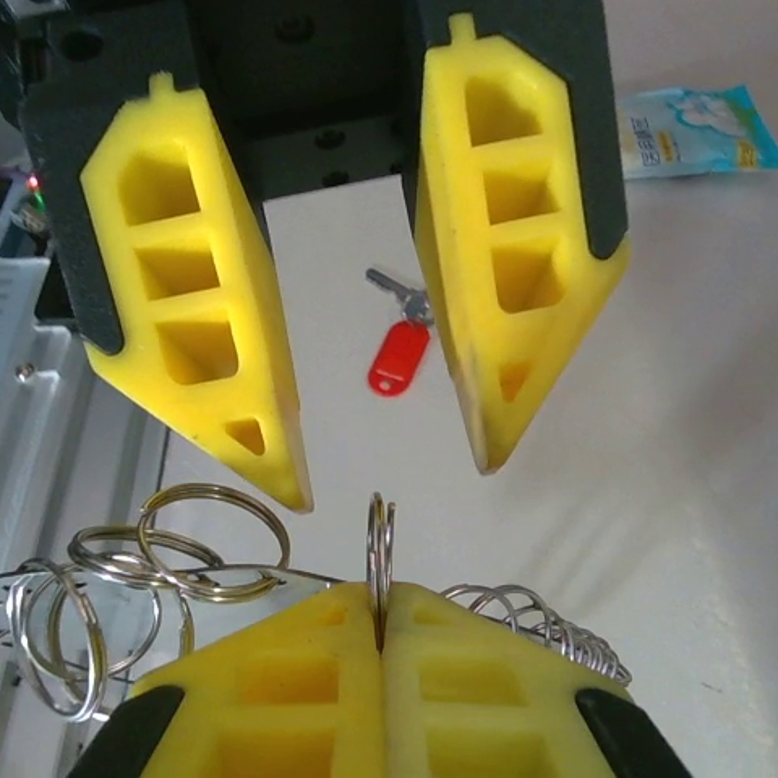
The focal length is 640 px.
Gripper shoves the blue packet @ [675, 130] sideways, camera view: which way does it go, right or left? right
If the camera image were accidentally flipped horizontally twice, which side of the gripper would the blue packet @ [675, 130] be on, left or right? right
